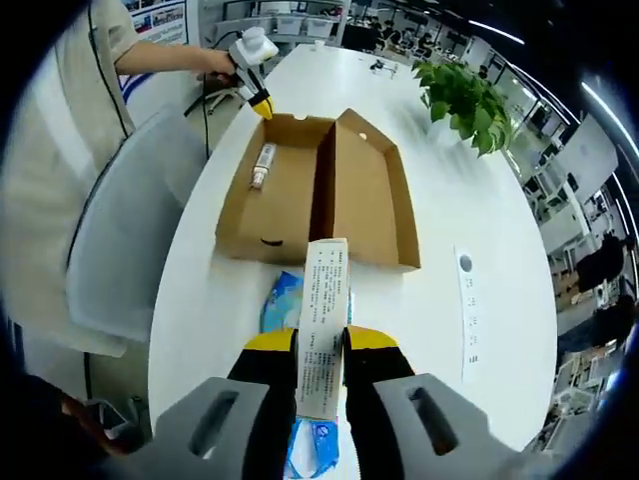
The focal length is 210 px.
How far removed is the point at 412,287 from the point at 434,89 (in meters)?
0.559

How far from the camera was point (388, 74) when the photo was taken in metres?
0.903

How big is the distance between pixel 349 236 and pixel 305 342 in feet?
0.641

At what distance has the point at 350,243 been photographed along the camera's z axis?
11.13 inches

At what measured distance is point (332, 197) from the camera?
0.303 meters

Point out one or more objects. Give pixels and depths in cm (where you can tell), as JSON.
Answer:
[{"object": "bottle", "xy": [264, 165], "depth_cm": 38.4}, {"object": "white counter", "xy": [469, 180], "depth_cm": 52.6}, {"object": "plant", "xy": [467, 99], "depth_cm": 37.9}, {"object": "shoe box", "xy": [318, 191], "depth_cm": 40.7}, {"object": "grey chair", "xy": [136, 240]}]

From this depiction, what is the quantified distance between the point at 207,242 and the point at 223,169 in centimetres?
17.5

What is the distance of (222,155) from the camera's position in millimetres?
426

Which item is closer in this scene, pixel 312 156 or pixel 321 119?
pixel 321 119

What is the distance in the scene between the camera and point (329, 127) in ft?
1.333

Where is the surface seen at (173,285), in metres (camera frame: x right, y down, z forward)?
(-0.247, 0.083, 0.285)

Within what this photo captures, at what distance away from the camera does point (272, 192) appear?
1.280 ft

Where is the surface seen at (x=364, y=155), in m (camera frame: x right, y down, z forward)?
(0.092, -0.166, 0.404)

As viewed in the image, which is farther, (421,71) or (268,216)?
(421,71)

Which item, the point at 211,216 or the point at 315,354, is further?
the point at 211,216

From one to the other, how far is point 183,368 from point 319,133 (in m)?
0.517

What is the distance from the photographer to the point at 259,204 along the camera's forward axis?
0.374 metres

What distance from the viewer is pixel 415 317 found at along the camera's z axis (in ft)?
1.043
